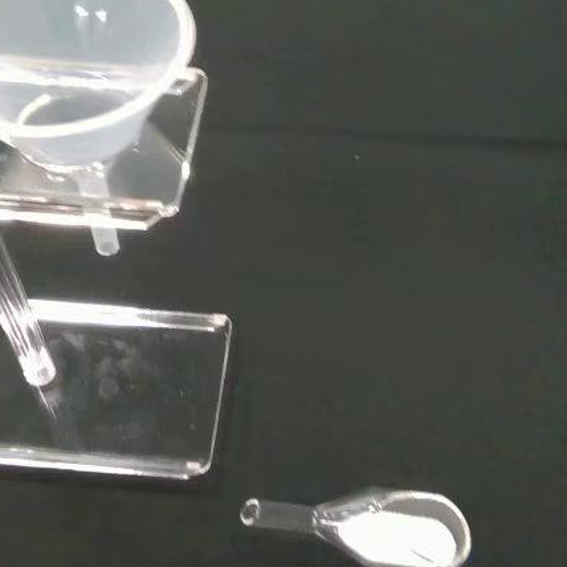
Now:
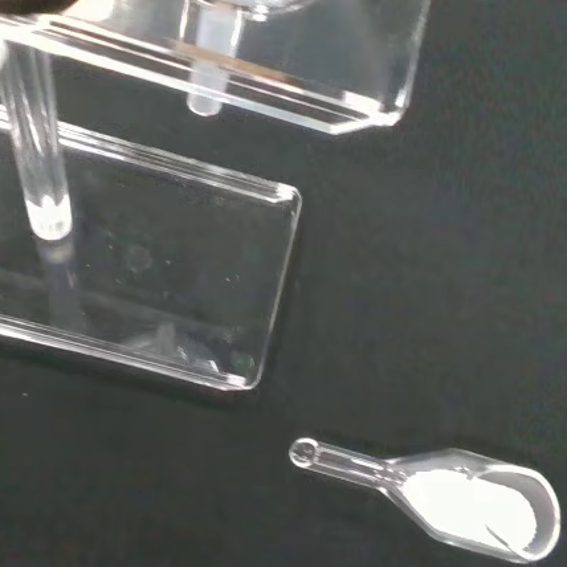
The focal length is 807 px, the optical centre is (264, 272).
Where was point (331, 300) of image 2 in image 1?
[266, 394]
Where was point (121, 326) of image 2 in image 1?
[99, 442]
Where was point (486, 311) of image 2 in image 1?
[394, 383]
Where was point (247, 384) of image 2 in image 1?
[201, 468]
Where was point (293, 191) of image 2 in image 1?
[224, 318]
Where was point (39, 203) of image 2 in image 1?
[23, 355]
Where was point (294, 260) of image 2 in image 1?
[233, 369]
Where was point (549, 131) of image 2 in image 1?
[429, 240]
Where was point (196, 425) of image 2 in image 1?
[165, 508]
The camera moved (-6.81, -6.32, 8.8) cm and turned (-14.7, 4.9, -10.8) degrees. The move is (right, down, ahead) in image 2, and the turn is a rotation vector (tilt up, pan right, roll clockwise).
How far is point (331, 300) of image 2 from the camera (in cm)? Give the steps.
Same point in image 1: (266, 394)
Lens distortion: small
Corrected for the turn = (266, 394) rotated by (14.7, -4.9, 10.8) degrees = (194, 179)
Disparity in x = 194 − 331 = -137 px
Pixels from centre = 194 − 264 = -70 px
Depth = (focal length × move right − pixels from centre × move ahead) / disparity = (807 × (-6.81) − (-70) × 8.8) / (-137) = (-5495.67 − (-616)) / (-137) = -4879.67 / (-137) = 35.6 cm
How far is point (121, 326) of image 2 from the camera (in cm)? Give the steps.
Same point in image 1: (99, 442)
Lens distortion: small
Corrected for the turn = (99, 442) rotated by (14.7, -4.9, 10.8) degrees = (19, 194)
Disparity in y = 194 − 326 = -132 px
Pixels from centre = 194 − 272 = -78 px
Depth = (focal length × move down − pixels from centre × move ahead) / disparity = (807 × (-6.32) − (-78) × 8.8) / (-132) = (-5100.24 − (-686.4)) / (-132) = -4413.84 / (-132) = 33.4 cm
